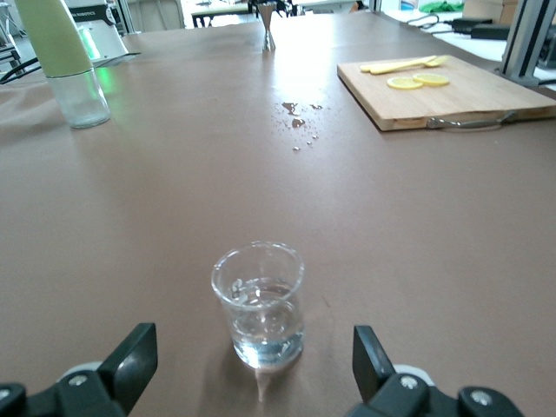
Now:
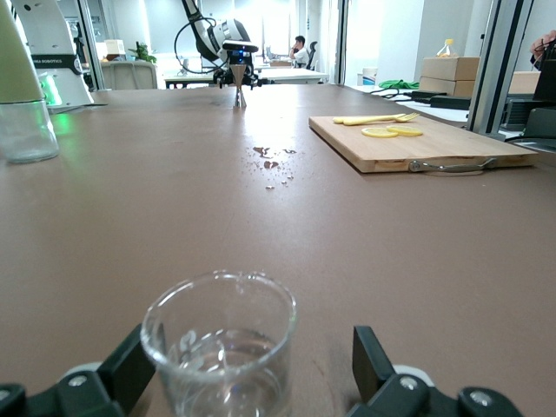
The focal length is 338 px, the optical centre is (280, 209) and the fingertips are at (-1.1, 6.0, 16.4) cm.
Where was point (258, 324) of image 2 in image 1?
[282, 275]
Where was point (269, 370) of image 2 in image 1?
[289, 302]
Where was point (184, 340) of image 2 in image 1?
[235, 285]
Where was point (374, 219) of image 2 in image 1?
[385, 180]
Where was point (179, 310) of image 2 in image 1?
[231, 267]
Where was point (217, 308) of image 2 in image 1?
[254, 265]
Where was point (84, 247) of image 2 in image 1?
[150, 208]
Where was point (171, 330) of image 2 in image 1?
[227, 279]
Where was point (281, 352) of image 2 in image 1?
[299, 291]
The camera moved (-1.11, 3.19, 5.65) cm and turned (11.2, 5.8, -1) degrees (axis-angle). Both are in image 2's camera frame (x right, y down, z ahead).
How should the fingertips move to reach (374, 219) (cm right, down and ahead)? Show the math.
Same point in image 1: (385, 180)
Lens distortion: small
Without the rotation = (385, 180) rotated by (-11.2, -5.8, 1) degrees = (349, 248)
Disparity in y = 248 - 219 = 29 px
Pixels from centre = 248 - 209 = 39 px
Depth = (focal length × move down - pixels from centre × move ahead) / disparity = (338 × 3.19 - 39 × 5.65) / 29 = (1078.22 - 220.35) / 29 = 857.87 / 29 = 29.6 cm
Right of the camera ≈ 8.4 cm
Down from the camera ≈ 0.8 cm
Offset = (right, down, depth) - fingertips = (8.4, 0.8, 29.6) - (-1.1, 6.0, 16.4) = (9.5, -5.2, 13.2) cm
Would the fingertips close on that exact spot? no
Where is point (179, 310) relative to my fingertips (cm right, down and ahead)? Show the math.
Same point in image 1: (231, 267)
Lens distortion: small, but there's too little parallax to triangulate reliably
Depth by eye ≈ 17.1 cm
Right of the camera = (x - centre x) × depth / focal length = (179 - 280) × 17.1 / 338 = -5.1 cm
Down from the camera = (y - centre y) × depth / focal length = (310 - 209) × 17.1 / 338 = 5.1 cm
Offset = (right, down, depth) - fingertips = (-5.1, 5.1, 17.1) - (-1.1, 6.0, 16.4) = (-4.0, -0.9, 0.7) cm
Would the fingertips close on that exact spot? maybe
